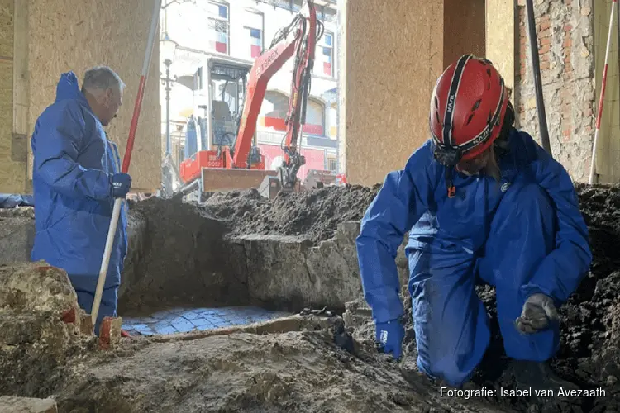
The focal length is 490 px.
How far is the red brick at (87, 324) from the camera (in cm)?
209.0
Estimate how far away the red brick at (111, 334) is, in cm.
206.6
